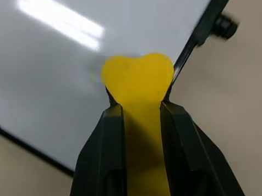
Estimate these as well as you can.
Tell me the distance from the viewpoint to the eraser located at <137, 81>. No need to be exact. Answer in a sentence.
The distance from the camera to the eraser located at <137, 81> is 10 cm.
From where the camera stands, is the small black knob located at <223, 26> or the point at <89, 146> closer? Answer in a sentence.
Of the small black knob located at <223, 26> and the point at <89, 146>, the lower depth value goes to the point at <89, 146>.
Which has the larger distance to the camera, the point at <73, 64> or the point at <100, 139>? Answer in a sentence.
Out of the point at <73, 64> and the point at <100, 139>, the one further from the camera is the point at <73, 64>.
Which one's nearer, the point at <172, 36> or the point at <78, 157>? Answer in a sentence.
Comparing the point at <172, 36> and the point at <78, 157>, the smaller distance from the camera belongs to the point at <78, 157>.
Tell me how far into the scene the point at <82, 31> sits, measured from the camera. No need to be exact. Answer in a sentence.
From where the picture was taken, the point at <82, 31> is about 13 cm away.
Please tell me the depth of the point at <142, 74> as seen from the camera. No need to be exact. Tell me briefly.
The depth of the point at <142, 74> is 10 cm.
